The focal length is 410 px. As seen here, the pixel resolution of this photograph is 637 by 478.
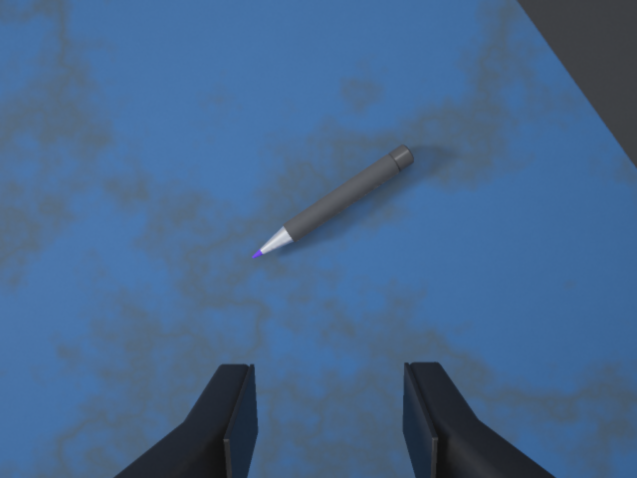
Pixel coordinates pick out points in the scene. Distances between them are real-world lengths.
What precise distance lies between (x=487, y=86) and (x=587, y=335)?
0.529 feet

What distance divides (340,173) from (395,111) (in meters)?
0.049

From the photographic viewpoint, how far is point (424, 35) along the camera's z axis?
9.41 inches

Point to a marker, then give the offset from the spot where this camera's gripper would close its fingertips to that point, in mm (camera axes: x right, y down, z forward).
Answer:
(340, 198), offset (10, -70, 112)

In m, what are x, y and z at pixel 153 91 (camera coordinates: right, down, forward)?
(-0.099, -0.089, 0.244)

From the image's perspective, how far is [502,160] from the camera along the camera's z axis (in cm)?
24.1

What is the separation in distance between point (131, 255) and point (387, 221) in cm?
15.8

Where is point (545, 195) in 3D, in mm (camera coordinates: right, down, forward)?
(135, -26, 242)

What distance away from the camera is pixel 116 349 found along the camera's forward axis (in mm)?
252

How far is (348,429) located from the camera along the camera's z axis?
0.251m

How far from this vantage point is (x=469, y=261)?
0.803 ft

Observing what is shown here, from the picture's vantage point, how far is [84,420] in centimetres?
25.5

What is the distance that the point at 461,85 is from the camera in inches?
9.45

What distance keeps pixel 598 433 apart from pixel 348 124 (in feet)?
0.792

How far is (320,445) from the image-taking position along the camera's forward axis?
25.2cm
